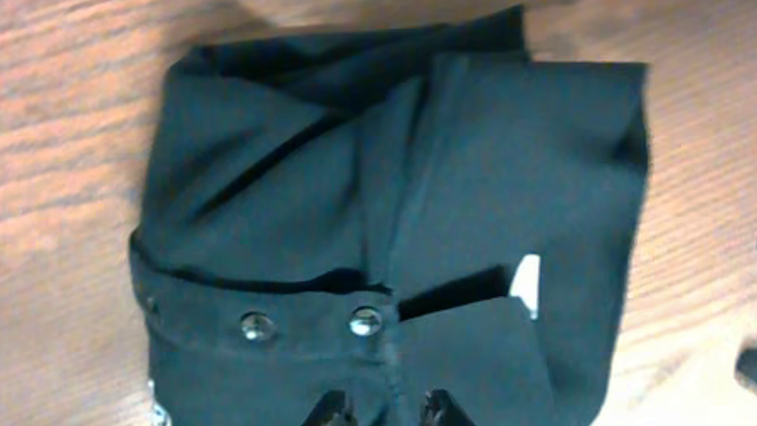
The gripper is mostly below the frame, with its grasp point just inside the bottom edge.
Prompt: Teleop check — nudging the hand 2 inches forward, would it still be short of the dark fabric at (379, 159)? (yes/no)
Response: Yes

Prompt: How far to the left or right of where the gripper is pointing is the dark fabric at (379, 159)? Tell me briefly.
Response: Roughly 0.1 inches to the left.

Prompt: wrist view, how much up or down to line the jaws with the dark fabric at (379, 159)? Tell me briefly.
Response: Should be 0.4 inches up.

